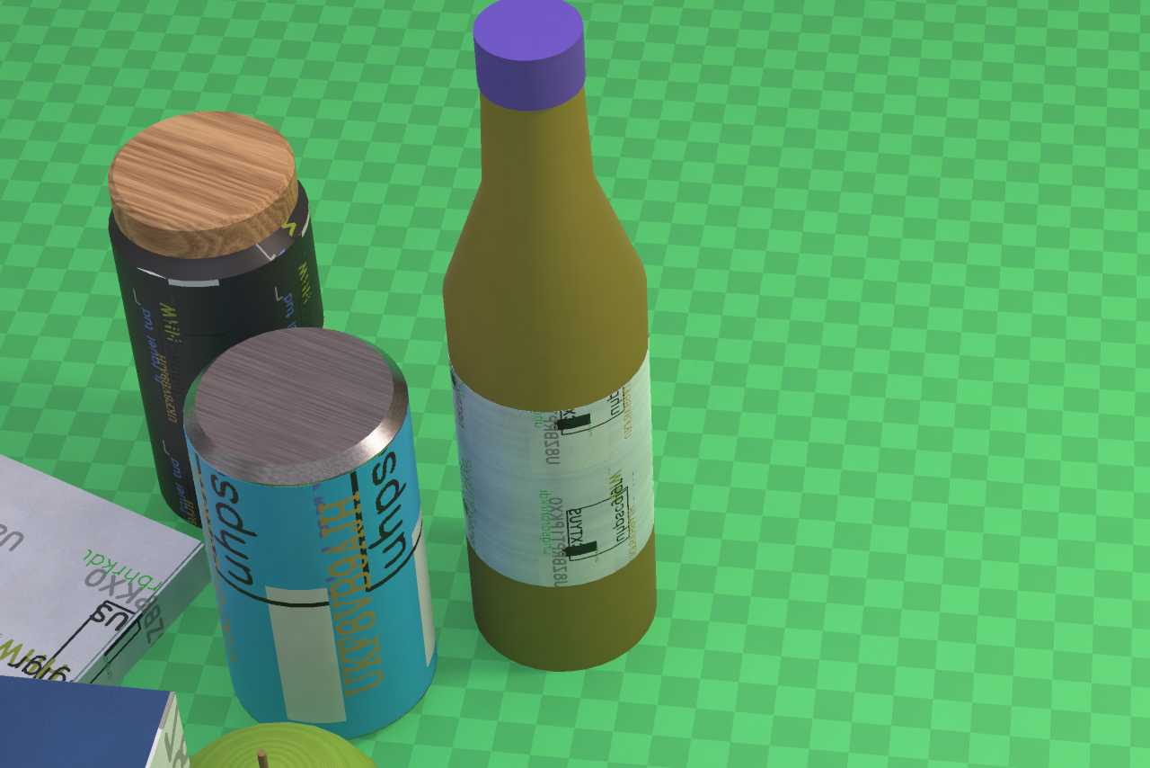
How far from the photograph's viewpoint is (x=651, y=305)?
3.425ft

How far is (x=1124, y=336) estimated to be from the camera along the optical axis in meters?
1.022

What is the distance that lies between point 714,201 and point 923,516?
178 millimetres

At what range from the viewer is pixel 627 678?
3.006 feet

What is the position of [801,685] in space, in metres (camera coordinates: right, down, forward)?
(0.072, 0.095, 0.911)

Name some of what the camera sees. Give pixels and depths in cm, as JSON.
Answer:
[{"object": "can", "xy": [314, 529], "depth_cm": 83.2}]

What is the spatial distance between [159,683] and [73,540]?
5.9cm

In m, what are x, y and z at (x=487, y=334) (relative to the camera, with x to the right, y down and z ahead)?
(-0.025, -0.014, 0.827)

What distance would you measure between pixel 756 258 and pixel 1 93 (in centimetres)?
31.7

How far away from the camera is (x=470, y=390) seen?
84.9cm

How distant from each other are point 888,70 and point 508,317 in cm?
36.3

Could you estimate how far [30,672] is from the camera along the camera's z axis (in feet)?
2.965

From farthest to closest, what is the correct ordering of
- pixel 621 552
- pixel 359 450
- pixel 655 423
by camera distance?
1. pixel 655 423
2. pixel 621 552
3. pixel 359 450

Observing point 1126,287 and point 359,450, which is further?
point 1126,287

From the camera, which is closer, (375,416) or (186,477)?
(375,416)

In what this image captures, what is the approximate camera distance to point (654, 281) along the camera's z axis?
1.054 meters

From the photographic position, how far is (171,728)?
70.8 cm

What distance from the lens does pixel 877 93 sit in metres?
1.129
